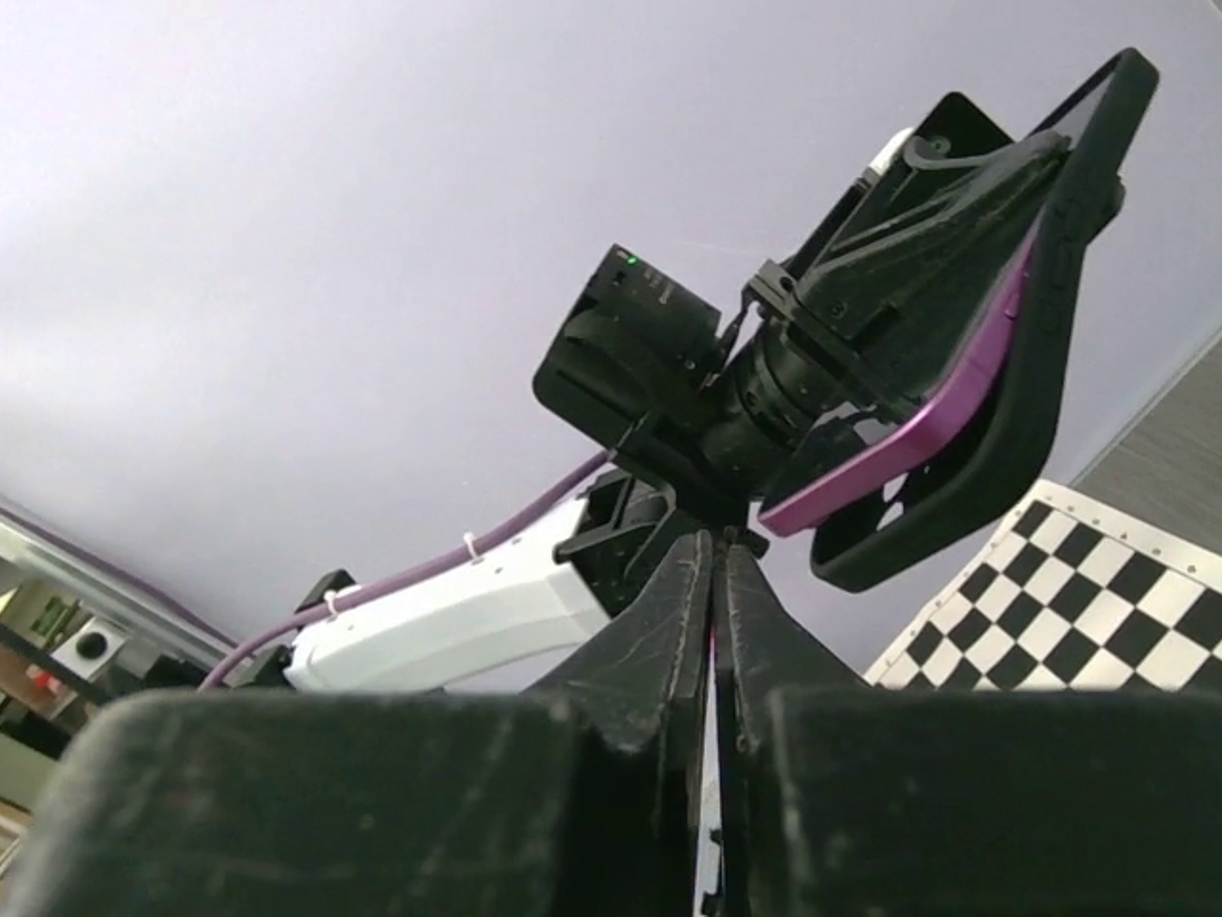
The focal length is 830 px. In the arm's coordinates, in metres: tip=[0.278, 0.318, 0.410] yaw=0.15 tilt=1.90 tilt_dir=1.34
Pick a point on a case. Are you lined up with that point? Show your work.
Case: pixel (1051, 287)
Going straight down, the gripper lands: below the picture
Gap right in the picture ~ 0.076 m
Gap up in the picture ~ 0.028 m
Picture right, in the arm's axes = (cos(yaw), sin(yaw)) = (cos(0.15), sin(0.15)) = (0.989, 0.149)
Picture up, in the arm's axes = (-sin(yaw), cos(yaw)) = (-0.149, 0.989)
Move = gap right * picture right + gap up * picture up = 0.076 * (0.989, 0.149) + 0.028 * (-0.149, 0.989) = (0.071, 0.039) m
Target = tip + move = (0.278, 0.318) + (0.071, 0.039) = (0.349, 0.357) m
Distance to move = sqrt(0.071**2 + 0.039**2) = 0.081 m
Lined up (within 0.02 m)? 0.081 >= 0.02, so no
